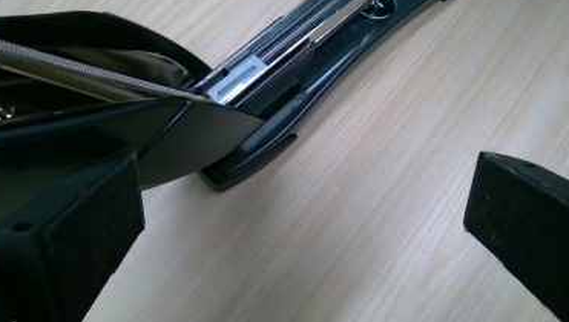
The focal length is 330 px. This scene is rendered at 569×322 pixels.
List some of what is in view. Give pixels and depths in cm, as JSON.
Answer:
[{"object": "glossy lid", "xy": [109, 132], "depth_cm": 7.4}]

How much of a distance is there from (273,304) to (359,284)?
0.138 feet

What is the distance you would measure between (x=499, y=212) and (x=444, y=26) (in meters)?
0.158

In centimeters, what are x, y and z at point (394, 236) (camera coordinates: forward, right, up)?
(16.6, 5.5, -3.8)

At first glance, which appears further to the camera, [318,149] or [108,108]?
[318,149]

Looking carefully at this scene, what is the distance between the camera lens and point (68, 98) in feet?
0.266

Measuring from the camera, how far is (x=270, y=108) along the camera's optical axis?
6.67 inches

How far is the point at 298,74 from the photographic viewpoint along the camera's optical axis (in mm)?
166

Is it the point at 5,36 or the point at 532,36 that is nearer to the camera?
the point at 5,36

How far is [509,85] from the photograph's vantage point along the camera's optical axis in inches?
7.50

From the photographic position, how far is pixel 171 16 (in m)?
0.208

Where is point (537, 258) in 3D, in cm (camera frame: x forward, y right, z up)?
(7.4, 5.6, -2.2)

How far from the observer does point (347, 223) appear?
0.551ft

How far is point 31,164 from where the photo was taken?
63mm

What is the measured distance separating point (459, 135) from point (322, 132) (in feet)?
0.243

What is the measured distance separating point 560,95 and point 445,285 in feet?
0.419

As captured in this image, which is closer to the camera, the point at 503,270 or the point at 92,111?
the point at 92,111

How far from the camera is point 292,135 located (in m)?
0.177
